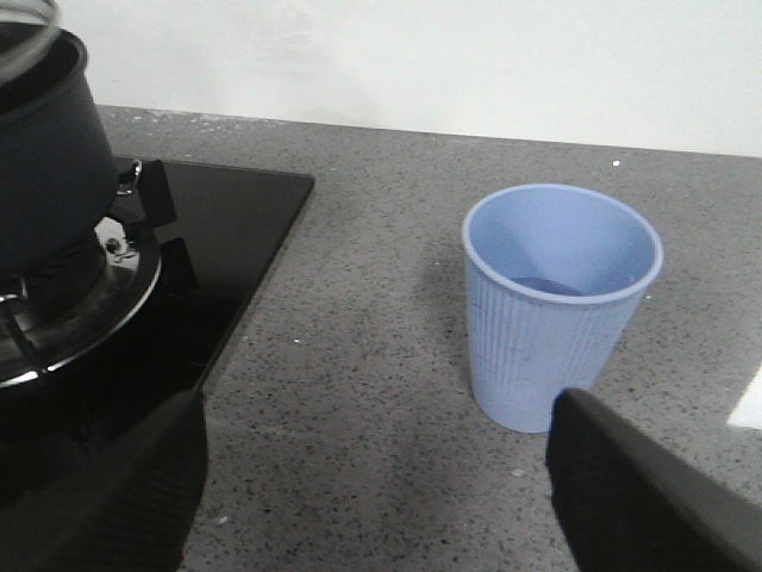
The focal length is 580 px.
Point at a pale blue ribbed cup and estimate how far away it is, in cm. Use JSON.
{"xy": [561, 299], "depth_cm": 22.2}
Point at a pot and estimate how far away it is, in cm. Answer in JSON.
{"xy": [48, 156], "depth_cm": 28.0}
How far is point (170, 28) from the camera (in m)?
0.517
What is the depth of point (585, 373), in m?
0.262
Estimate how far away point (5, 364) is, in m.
0.318
